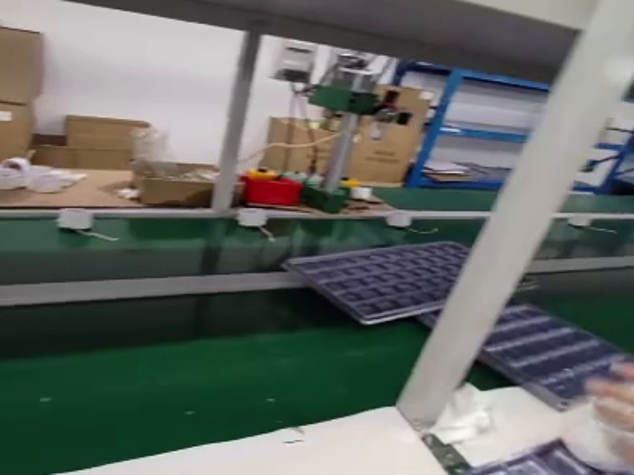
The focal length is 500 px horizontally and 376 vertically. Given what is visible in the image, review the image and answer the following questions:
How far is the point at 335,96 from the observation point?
1.07 m

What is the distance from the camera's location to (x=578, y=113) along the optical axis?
0.33 metres

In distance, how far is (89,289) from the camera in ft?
2.02

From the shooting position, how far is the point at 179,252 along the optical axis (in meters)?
1.10

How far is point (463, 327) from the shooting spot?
0.42m

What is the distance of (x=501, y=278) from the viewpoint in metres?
0.39

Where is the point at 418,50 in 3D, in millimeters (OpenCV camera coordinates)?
(175, -429, 872)

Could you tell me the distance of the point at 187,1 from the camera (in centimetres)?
78.6

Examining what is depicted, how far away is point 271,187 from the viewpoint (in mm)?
1071

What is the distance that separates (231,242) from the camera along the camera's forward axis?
110.1 cm
